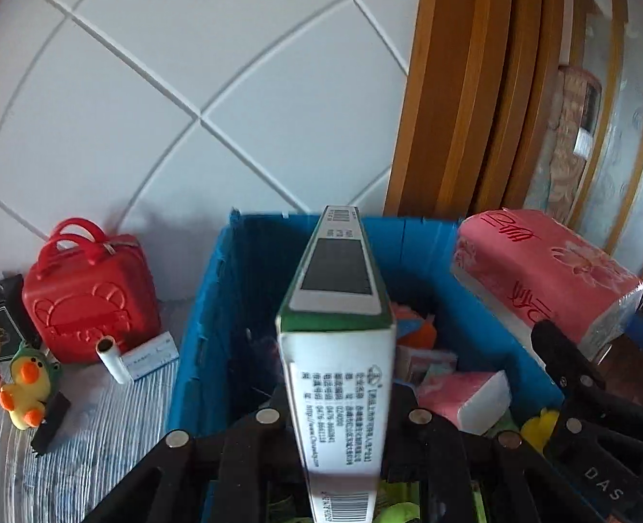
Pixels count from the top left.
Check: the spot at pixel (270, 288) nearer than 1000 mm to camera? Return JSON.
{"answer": true}

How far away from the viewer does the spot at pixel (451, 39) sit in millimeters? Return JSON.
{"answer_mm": 451}

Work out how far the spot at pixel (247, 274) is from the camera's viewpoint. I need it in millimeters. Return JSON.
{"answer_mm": 431}

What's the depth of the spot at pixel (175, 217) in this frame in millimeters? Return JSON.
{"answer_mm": 585}

